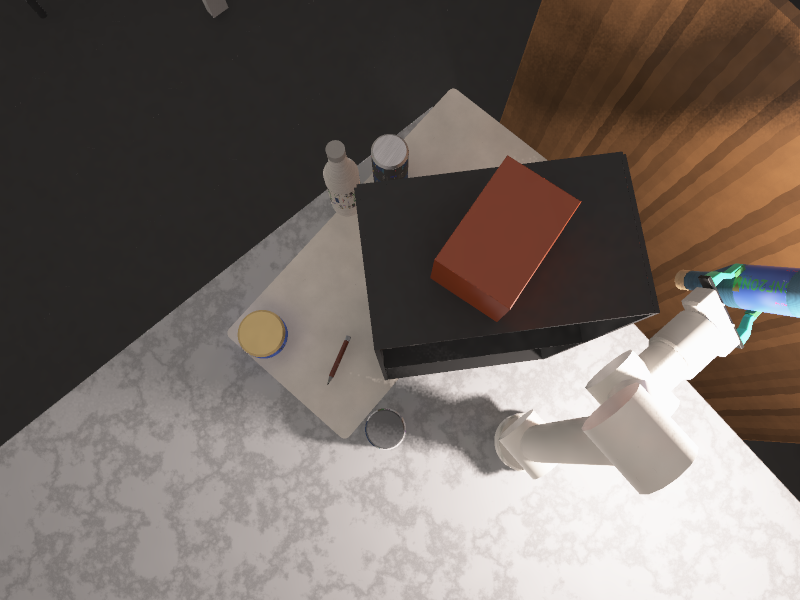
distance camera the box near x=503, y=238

1.8 feet.

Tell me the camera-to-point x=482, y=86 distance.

6.9 feet.

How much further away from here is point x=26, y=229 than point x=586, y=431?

4.6 feet.

